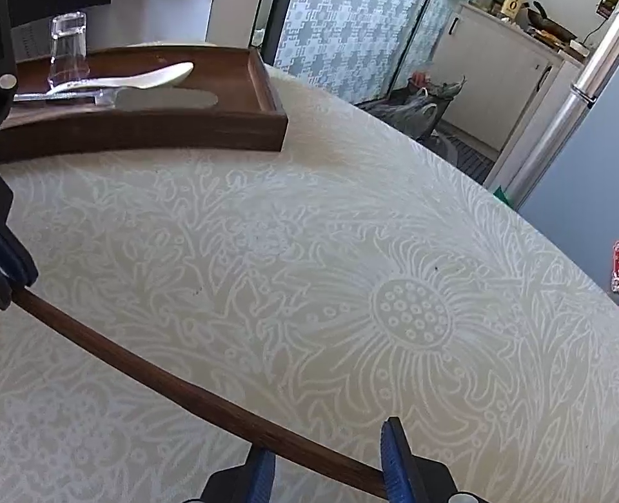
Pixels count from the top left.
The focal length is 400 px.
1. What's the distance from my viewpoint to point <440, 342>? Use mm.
Depth: 191 millimeters.
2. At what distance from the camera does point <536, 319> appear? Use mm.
It's roughly 227 millimeters from the lens.
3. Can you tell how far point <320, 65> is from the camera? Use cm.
Approximately 118.7 centimeters.
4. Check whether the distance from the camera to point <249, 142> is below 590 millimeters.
yep
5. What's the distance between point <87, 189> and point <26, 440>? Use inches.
~6.0 inches
